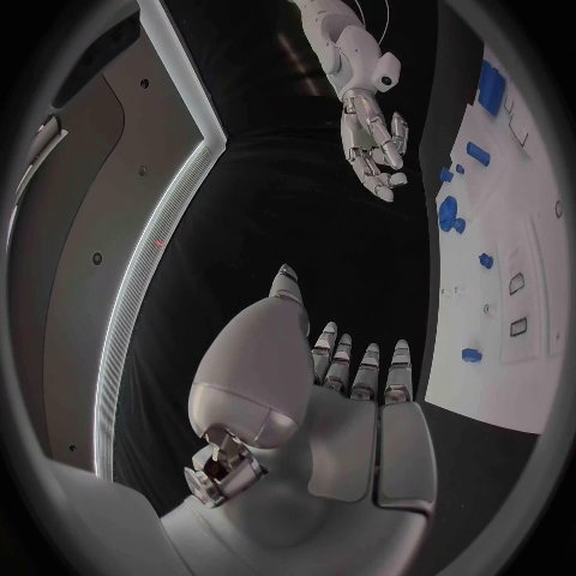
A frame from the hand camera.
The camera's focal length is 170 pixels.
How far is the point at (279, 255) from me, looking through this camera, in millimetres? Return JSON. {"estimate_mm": 735}
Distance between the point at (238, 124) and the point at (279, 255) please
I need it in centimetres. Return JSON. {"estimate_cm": 131.6}
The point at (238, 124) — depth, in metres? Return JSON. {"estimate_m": 1.206}
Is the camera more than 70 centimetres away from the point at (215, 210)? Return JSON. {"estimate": true}
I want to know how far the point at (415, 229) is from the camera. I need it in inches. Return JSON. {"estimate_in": 24.2}
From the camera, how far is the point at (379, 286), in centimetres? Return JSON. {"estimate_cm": 57.8}
